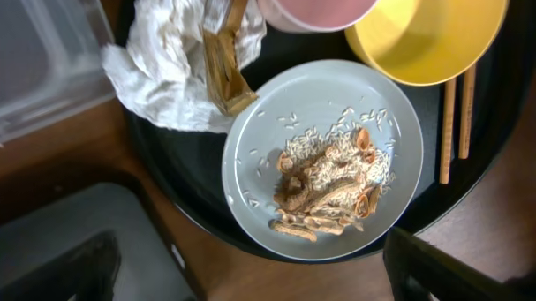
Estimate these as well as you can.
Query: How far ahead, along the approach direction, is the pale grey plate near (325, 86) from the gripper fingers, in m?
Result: 0.184
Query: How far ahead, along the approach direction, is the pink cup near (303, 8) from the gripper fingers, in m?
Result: 0.114
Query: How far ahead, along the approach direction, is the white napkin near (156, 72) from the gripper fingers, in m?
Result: 0.137
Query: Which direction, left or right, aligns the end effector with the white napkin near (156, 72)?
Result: left
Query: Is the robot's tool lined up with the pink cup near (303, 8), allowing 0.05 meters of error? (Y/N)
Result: N
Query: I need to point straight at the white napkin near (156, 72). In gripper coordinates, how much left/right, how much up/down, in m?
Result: 0.070 left, 0.027 up
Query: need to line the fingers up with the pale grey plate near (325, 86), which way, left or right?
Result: right
